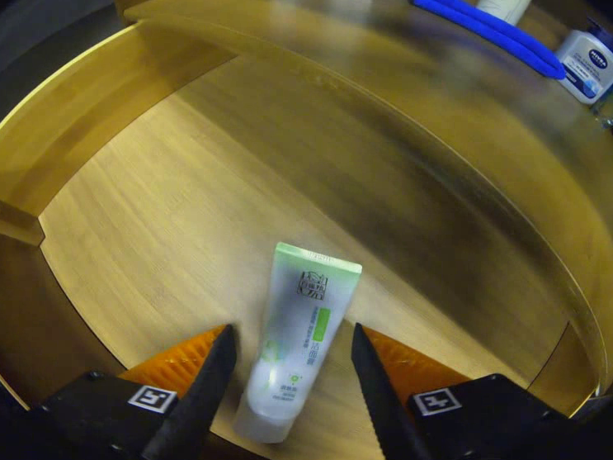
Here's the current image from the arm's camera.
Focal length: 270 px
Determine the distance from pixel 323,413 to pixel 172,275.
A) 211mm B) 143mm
B

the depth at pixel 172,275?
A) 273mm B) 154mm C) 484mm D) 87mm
B

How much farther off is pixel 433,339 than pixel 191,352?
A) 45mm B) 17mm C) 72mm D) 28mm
A

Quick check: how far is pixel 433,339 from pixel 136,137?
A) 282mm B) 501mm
A

